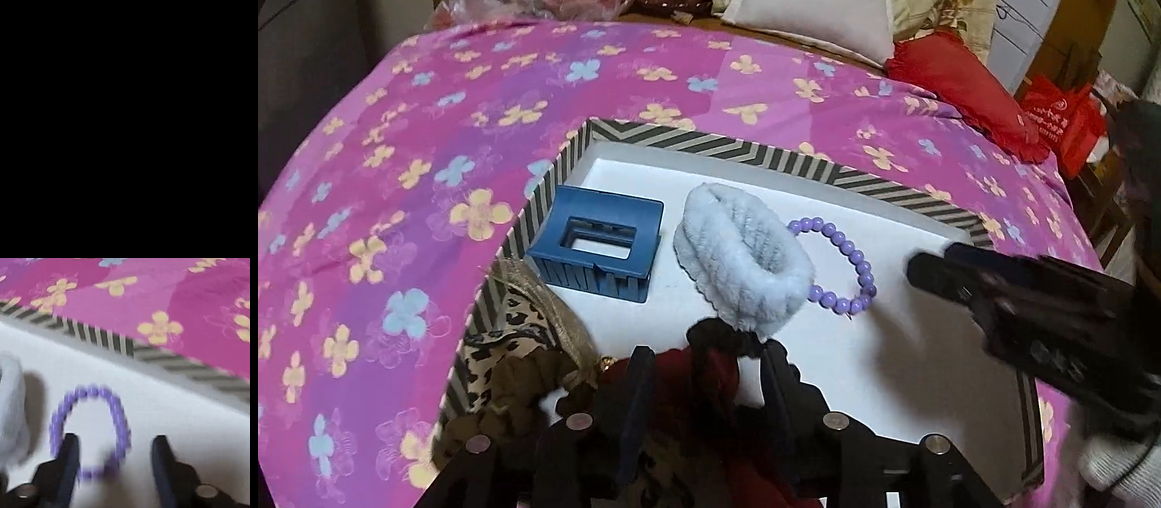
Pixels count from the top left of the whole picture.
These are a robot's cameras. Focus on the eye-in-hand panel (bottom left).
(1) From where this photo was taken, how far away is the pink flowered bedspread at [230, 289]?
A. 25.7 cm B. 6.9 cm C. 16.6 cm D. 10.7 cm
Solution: A
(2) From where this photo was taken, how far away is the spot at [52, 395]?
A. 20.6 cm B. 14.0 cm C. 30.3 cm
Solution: A
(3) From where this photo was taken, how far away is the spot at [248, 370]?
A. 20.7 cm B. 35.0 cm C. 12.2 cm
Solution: A
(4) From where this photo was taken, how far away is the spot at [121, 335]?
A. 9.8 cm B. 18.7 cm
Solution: B
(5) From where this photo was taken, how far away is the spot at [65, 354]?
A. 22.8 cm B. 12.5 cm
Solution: A
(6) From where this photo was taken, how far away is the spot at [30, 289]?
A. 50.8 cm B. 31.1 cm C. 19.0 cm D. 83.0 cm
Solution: B
